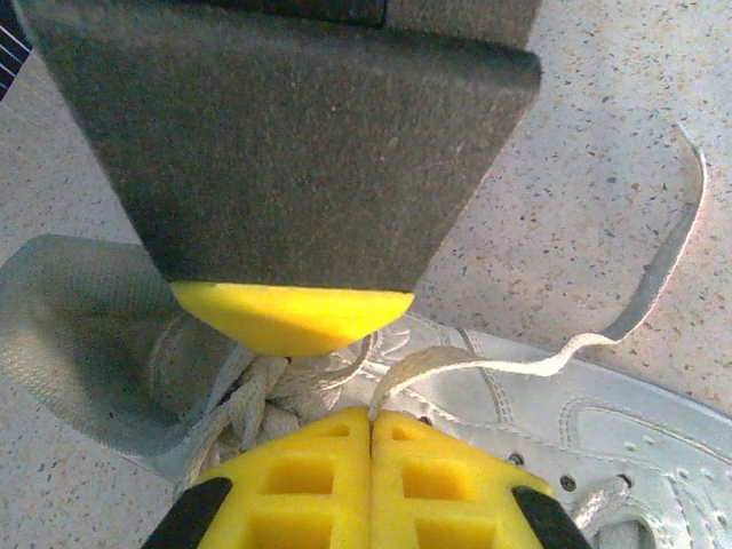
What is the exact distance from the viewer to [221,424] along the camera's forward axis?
103mm

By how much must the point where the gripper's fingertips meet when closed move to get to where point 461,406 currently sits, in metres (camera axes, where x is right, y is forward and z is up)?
(0.025, 0.031, -0.003)

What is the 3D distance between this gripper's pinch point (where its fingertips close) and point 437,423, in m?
0.030

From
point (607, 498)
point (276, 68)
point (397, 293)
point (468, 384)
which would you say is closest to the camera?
point (276, 68)

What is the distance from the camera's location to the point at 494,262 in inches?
8.29

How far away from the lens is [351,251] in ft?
0.204

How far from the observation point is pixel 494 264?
0.210 m

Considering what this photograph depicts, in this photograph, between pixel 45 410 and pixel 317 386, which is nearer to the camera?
pixel 317 386

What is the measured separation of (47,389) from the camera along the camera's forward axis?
140mm

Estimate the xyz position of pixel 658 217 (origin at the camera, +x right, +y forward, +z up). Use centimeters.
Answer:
(12.9, 19.5, 2.5)

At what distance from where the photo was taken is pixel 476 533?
0.195 feet

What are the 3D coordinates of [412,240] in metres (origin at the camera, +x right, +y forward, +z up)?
(0.006, 0.063, 0.005)

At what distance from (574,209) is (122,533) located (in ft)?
0.874

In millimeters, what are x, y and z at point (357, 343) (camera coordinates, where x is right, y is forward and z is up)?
(-2, 123, -19)

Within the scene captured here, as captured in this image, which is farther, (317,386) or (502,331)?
(502,331)

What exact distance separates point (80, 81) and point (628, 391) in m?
0.155

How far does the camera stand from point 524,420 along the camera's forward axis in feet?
0.407

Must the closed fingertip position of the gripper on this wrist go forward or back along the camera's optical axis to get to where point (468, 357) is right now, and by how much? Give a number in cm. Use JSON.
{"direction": "forward", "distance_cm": 4.0}

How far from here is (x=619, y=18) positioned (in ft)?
0.813

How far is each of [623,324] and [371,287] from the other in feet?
0.513

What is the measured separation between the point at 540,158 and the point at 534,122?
0.024 m

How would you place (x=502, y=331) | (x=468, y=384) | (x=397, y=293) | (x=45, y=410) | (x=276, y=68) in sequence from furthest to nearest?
(x=45, y=410), (x=502, y=331), (x=468, y=384), (x=397, y=293), (x=276, y=68)

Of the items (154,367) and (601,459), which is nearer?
(601,459)

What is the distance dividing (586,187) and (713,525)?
0.151 m

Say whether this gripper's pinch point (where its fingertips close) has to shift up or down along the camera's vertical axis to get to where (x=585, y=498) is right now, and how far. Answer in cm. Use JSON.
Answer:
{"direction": "down", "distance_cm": 1.9}

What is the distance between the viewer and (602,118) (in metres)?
0.225

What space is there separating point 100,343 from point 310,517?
0.140 metres
